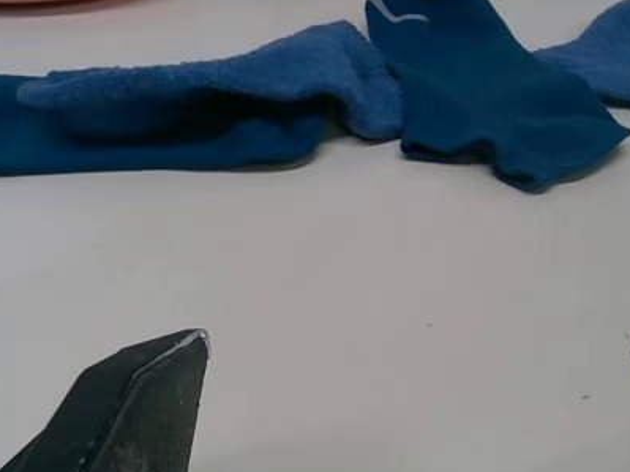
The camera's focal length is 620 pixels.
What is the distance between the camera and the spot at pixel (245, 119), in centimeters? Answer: about 24.9 cm
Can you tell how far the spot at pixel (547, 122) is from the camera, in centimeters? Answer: about 25.9 cm
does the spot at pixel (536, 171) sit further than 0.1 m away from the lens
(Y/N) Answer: Y
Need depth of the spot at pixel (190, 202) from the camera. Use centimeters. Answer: about 22.3 cm
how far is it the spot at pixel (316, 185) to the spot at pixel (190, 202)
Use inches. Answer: about 1.8 in
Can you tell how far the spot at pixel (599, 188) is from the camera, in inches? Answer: about 9.0 in
